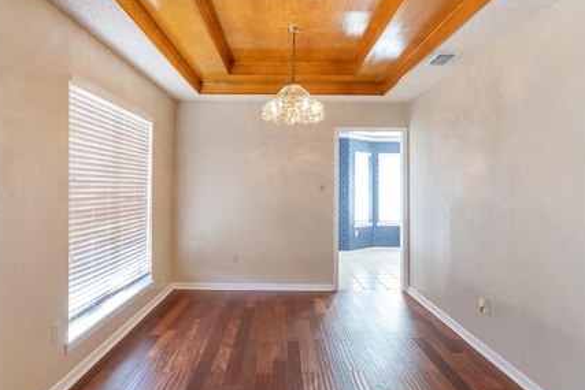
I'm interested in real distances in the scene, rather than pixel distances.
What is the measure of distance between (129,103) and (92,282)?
1.61m

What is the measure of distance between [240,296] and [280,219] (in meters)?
1.09

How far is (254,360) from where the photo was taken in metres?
2.61

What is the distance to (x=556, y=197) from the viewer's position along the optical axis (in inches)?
80.9

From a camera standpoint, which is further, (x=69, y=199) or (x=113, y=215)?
(x=113, y=215)

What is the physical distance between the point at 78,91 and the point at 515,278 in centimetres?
336

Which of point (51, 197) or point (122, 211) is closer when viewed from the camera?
point (51, 197)

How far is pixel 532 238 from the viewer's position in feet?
7.40

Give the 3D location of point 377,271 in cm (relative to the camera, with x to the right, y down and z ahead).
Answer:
(142, 129, 575)

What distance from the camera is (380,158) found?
326 inches

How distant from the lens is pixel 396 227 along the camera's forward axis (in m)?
8.41

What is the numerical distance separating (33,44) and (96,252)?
5.05 feet

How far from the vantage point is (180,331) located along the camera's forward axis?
3.13 m

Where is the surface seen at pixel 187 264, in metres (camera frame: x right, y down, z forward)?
(-1.40, 0.92, 4.48)

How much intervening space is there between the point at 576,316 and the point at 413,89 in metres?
2.75

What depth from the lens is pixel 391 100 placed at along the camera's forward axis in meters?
4.38

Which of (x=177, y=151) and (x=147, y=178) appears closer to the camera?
(x=147, y=178)

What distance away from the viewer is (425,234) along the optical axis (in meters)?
3.92

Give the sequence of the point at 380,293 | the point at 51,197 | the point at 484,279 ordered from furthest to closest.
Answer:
the point at 380,293 → the point at 484,279 → the point at 51,197

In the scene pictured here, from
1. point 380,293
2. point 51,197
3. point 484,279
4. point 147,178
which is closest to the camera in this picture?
point 51,197

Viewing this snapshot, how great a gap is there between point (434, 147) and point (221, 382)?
303cm

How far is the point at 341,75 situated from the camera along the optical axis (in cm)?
389

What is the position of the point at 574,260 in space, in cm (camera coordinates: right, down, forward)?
(158, 37, 193)
